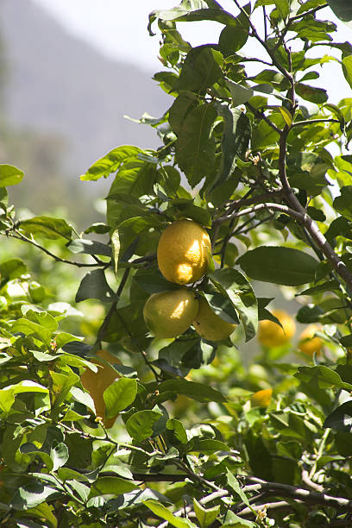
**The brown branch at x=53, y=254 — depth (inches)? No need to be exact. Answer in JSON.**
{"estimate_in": 43}

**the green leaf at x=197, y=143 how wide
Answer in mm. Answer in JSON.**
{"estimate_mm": 44}

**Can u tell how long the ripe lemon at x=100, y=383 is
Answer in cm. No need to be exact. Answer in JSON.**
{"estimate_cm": 10}

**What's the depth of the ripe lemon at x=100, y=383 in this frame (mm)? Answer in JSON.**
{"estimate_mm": 1063}

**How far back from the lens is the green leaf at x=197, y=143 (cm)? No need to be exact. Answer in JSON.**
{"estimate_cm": 98}

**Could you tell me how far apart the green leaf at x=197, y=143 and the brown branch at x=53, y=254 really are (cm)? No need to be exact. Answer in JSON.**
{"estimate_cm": 26}

